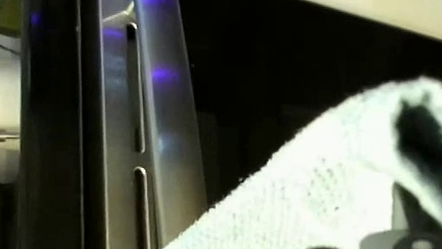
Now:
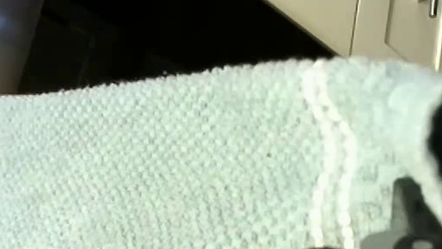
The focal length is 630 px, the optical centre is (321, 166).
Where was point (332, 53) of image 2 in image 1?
out of view
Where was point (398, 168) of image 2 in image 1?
moved
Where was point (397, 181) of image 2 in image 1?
moved
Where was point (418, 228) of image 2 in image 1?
on the gripper
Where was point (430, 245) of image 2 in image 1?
on the gripper
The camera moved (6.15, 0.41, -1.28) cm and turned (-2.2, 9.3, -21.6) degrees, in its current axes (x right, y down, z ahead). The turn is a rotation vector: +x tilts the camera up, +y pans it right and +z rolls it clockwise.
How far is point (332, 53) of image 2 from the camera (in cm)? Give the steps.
In image 1: out of view, so can't triangulate
Estimated depth ≈ 78.9 cm
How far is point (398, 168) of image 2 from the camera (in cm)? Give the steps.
In image 1: it moved, so can't triangulate
Estimated depth ≈ 16.7 cm
